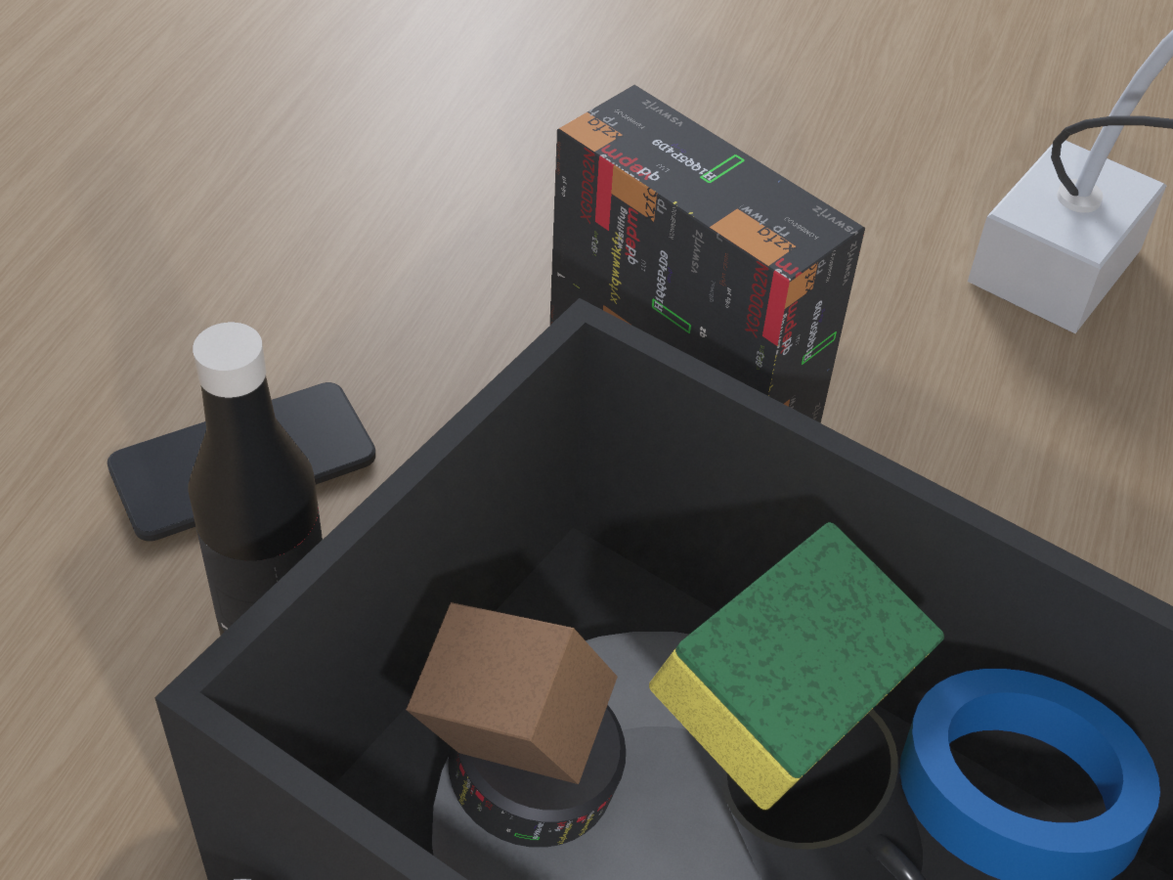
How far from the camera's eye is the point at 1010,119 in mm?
1220

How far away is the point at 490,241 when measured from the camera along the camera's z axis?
110.1 centimetres

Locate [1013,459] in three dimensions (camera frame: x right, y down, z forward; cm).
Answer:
(26.4, 1.2, 98.8)

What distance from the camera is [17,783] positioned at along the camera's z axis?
811 millimetres

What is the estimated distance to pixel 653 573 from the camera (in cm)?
91.2

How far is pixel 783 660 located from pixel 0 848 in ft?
1.323

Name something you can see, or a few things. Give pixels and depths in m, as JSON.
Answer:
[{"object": "bottle", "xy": [246, 476], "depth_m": 0.737}, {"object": "sponge", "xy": [794, 663], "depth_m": 0.678}]

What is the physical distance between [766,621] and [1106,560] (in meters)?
0.339

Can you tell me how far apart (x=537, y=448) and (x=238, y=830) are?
250 millimetres

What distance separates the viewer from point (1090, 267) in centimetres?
102.3

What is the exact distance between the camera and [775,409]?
2.539 ft

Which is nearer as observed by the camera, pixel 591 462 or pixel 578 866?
pixel 578 866

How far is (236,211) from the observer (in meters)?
1.110

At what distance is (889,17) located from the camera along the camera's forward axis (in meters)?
1.305

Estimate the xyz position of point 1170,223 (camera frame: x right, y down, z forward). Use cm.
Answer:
(42.0, -15.6, 114.6)

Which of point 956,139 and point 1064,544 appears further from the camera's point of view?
point 956,139

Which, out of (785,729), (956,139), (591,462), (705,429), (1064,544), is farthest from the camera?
(956,139)

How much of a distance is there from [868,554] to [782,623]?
11.6 cm
